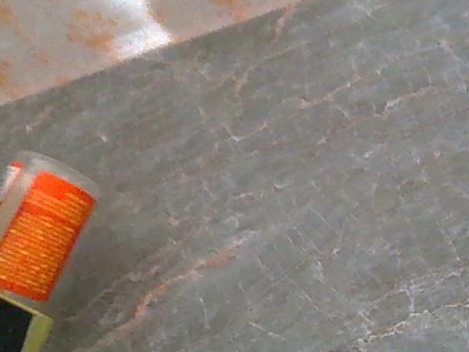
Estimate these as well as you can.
the orange label near <26, 264> camera range	311 millimetres
width of the orange label near <26, 264> in scene	37 millimetres
length estimate for the orange label near <26, 264>	73 millimetres
